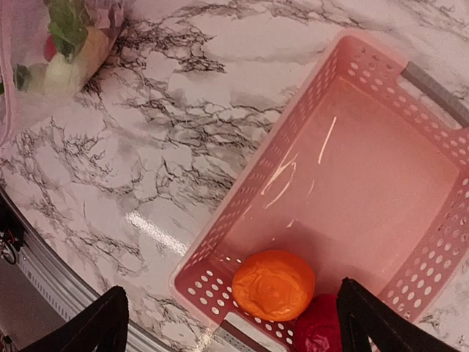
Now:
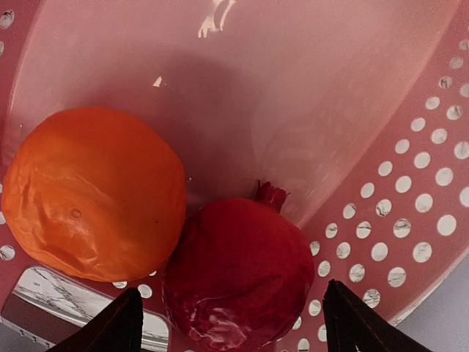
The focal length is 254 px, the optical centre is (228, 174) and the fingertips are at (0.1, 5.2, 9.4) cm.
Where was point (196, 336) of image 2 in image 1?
[306, 345]
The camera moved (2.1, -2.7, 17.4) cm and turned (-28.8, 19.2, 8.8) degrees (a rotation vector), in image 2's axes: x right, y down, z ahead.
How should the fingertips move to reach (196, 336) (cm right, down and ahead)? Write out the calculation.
In image 1: (306, 345)
Lens distortion: too large to triangulate
Depth ≈ 8.5 cm
Right of the camera ≈ -1.3 cm
Down from the camera ≈ 6.4 cm
Offset = (right, down, depth) − fingertips = (-1.3, 6.4, 8.5) − (0.1, 5.2, 9.4) = (-1.4, 1.2, -0.9) cm
Between the fingers? yes
